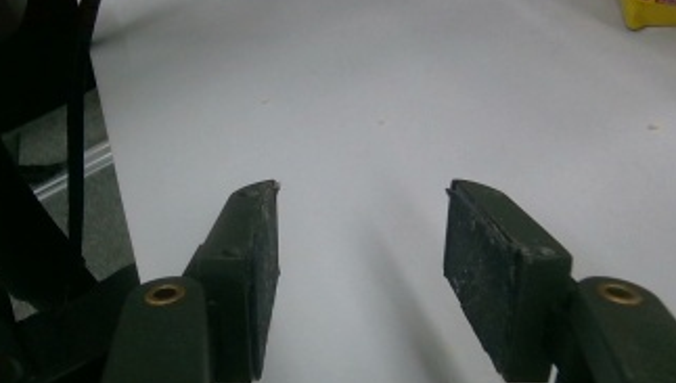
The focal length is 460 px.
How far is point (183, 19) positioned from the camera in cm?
26.3

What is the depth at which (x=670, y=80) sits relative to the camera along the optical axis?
6.62 inches

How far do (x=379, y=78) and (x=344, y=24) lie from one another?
4.5cm

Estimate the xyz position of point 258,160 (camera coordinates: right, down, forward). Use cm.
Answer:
(-3.4, -1.3, 19.3)

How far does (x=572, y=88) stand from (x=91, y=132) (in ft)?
4.105

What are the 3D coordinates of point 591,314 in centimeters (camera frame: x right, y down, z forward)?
(3.4, 1.7, 6.2)

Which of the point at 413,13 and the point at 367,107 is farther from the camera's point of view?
the point at 413,13

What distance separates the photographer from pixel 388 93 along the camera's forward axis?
0.197 metres

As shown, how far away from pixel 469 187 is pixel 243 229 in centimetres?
4.8

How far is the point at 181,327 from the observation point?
6.0 cm

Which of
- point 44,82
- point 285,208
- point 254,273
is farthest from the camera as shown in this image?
point 44,82

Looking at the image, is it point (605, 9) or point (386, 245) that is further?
point (605, 9)

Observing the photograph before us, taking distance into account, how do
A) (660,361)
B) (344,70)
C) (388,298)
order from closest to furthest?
(660,361)
(388,298)
(344,70)

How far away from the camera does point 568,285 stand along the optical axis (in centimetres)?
7.0

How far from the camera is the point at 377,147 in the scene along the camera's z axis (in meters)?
0.182

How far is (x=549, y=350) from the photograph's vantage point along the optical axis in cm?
7.1

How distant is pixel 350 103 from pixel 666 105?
0.117 metres

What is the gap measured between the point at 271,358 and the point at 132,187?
0.347 feet

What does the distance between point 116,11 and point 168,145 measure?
0.442ft

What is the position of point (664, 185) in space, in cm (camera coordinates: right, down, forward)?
(10.5, -0.2, 14.7)

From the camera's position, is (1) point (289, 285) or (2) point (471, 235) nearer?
(2) point (471, 235)

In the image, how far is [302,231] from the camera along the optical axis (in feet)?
0.553

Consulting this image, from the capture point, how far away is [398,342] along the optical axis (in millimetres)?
139
